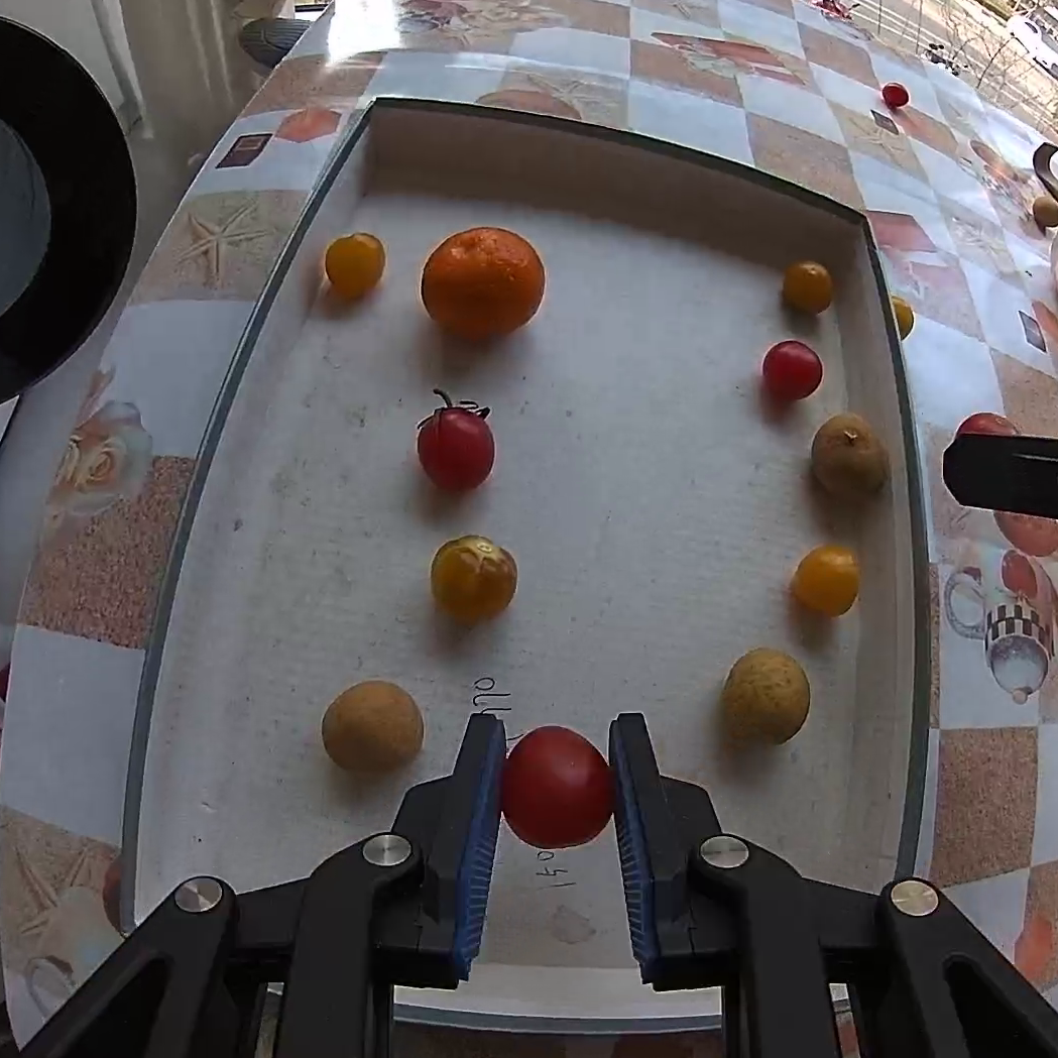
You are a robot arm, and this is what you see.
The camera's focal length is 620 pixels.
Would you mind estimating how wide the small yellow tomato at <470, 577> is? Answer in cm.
2.3

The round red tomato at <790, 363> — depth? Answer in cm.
19.4

